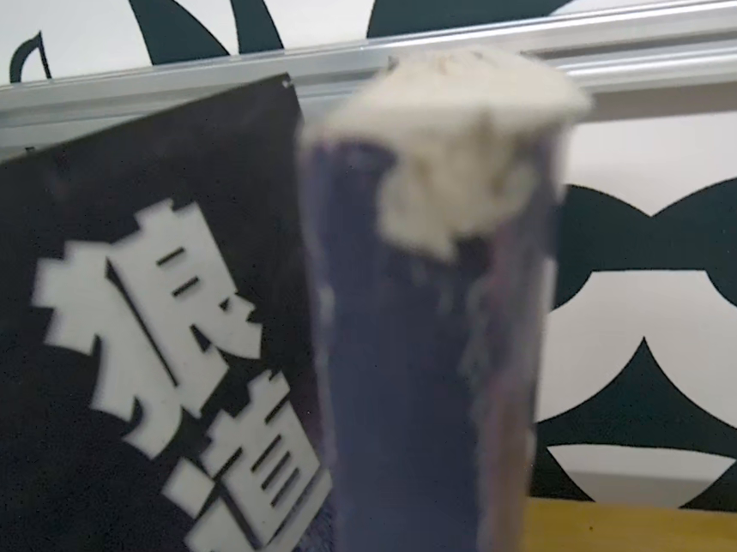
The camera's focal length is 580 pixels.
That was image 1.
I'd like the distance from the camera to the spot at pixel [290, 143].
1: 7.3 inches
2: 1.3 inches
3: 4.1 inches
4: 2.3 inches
1
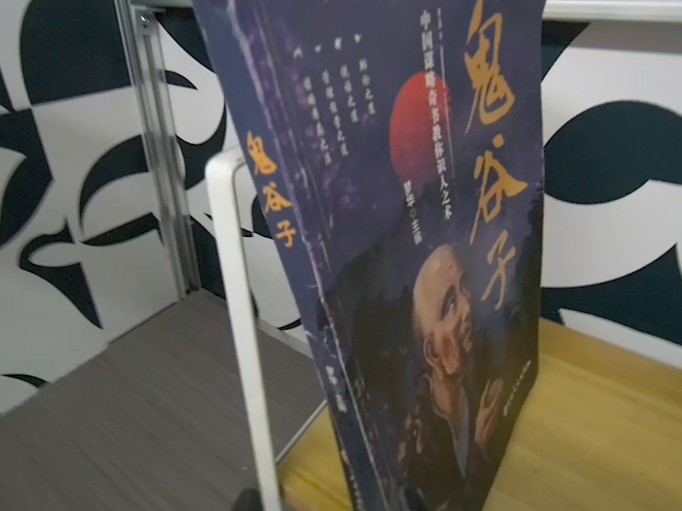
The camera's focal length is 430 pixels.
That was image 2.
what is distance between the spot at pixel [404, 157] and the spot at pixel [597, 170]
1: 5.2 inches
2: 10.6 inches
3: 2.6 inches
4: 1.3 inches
2
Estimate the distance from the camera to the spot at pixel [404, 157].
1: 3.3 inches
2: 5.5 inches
2
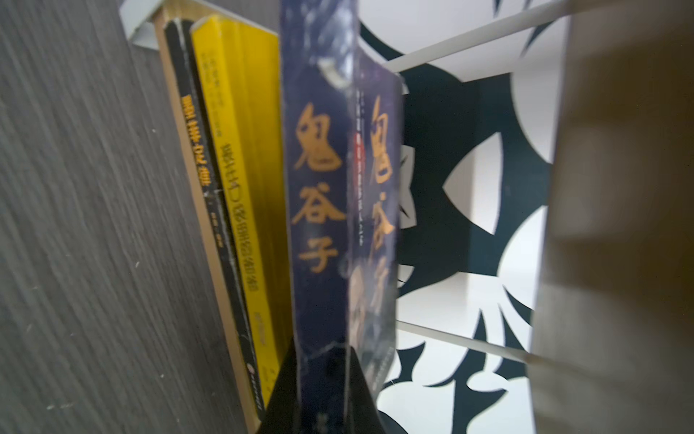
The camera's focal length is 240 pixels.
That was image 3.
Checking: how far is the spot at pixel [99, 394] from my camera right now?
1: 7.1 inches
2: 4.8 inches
2
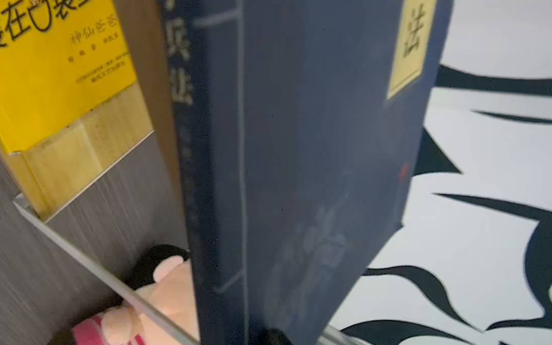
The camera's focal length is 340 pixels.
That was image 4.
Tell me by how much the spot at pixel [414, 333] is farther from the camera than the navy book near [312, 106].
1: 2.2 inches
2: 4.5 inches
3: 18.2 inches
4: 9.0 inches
3
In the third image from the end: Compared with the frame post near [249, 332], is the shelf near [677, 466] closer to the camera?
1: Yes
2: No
2
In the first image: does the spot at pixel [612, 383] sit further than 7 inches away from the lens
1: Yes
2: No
1
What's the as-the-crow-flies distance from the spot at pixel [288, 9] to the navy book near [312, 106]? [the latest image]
1.0 inches
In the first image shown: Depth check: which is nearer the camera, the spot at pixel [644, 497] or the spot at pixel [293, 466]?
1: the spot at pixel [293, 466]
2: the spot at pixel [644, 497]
1
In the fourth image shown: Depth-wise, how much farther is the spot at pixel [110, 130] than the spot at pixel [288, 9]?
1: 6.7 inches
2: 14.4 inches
1
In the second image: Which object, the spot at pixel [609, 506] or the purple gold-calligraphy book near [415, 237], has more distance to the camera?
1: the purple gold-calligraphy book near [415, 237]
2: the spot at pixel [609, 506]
2
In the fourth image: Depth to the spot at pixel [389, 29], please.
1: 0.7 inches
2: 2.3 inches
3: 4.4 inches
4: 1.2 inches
3
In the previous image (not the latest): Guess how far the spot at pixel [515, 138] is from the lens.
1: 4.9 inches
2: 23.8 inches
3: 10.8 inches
3
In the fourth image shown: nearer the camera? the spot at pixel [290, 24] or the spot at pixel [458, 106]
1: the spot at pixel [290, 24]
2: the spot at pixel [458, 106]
1
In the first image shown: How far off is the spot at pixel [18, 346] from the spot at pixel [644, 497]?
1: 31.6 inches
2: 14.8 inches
2
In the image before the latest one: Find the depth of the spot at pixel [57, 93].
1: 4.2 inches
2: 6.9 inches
1
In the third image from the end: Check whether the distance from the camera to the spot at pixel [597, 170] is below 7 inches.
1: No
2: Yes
1
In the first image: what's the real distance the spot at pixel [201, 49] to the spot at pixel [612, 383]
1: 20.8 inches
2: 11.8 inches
2
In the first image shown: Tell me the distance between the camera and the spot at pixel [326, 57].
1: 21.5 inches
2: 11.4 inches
2
